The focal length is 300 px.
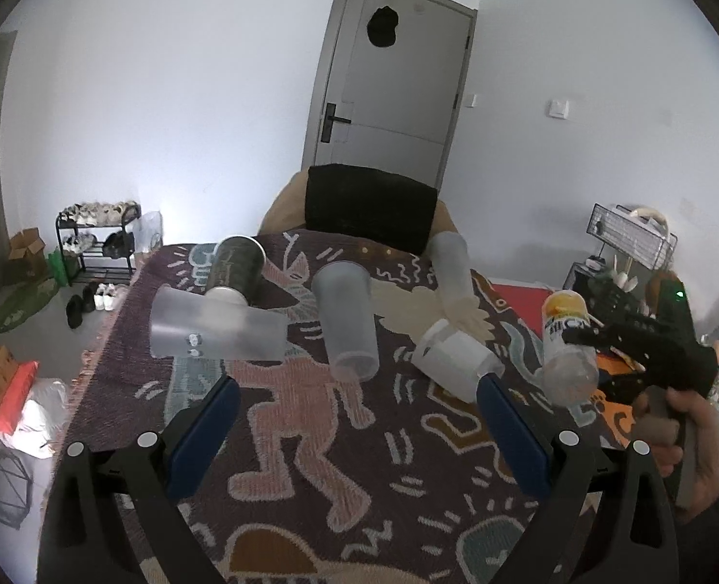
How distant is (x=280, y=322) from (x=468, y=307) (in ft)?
0.996

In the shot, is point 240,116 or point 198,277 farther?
point 240,116

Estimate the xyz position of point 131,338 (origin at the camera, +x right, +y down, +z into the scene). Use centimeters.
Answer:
(-29.3, 5.9, 29.7)

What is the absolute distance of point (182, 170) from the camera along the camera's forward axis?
142.3 centimetres

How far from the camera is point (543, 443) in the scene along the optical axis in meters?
0.065

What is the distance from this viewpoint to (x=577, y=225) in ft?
2.780

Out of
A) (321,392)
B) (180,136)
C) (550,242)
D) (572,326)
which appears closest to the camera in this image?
(572,326)

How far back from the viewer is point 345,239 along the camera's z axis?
0.574 m

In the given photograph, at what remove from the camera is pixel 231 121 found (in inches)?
53.26

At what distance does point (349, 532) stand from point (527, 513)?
0.183m

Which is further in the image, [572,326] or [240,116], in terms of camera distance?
[240,116]

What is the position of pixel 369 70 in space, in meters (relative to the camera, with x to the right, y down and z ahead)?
(0.061, -1.255, 1.340)

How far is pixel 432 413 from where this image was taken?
313 mm

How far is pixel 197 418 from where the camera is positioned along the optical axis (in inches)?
3.02

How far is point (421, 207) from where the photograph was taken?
2.240ft

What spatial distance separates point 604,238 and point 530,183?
22.03 inches

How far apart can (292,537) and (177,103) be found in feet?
6.222

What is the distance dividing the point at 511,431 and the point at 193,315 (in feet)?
1.005

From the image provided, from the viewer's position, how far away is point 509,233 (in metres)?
1.219

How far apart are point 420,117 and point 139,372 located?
1839mm

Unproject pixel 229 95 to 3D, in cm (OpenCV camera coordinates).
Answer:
(-71.6, -108.9, 126.3)

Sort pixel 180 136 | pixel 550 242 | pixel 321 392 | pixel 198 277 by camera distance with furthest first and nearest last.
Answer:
pixel 180 136 > pixel 550 242 > pixel 198 277 > pixel 321 392
